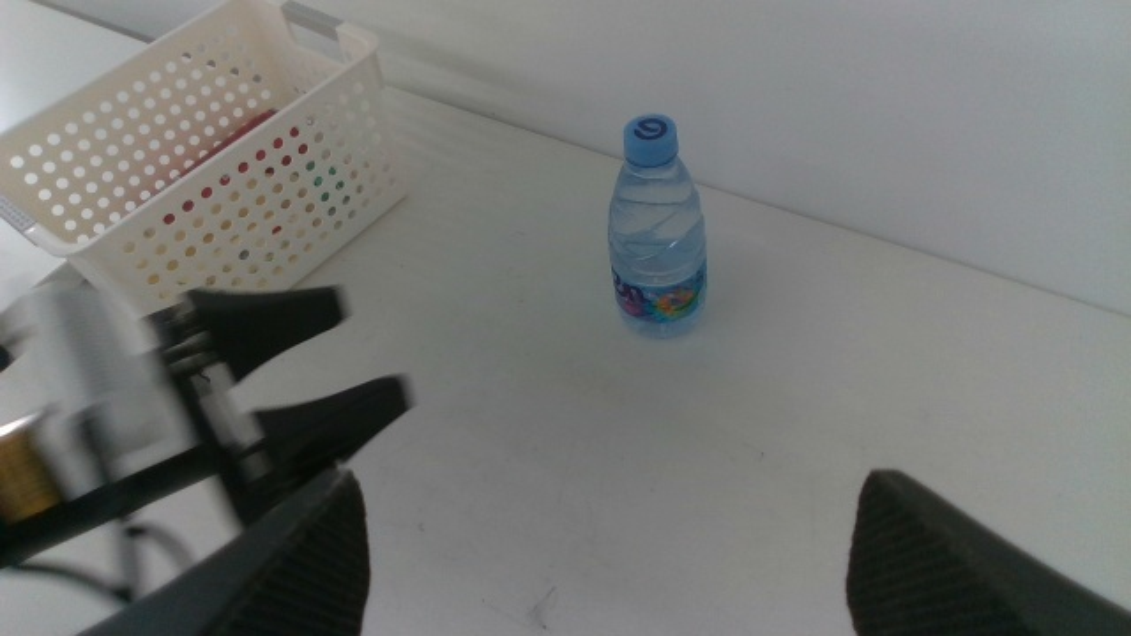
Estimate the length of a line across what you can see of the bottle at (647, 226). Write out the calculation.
Actual size ≈ 6.0 cm
Edge pixels: (608, 229), (703, 223)
Apparent size = √((703 - 608)² + (229 - 223)²) = 95 px
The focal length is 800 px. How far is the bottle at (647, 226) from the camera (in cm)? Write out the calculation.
Distance from the camera = focal length · actual size / apparent size = 800 · 6.0 / 95 = 50.5 cm
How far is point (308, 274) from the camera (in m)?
0.650
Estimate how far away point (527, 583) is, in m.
0.477
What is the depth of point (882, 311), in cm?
57.3
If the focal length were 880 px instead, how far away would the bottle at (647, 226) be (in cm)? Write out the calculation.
Distance from the camera = focal length · actual size / apparent size = 880 · 6.0 / 95 = 55.6 cm
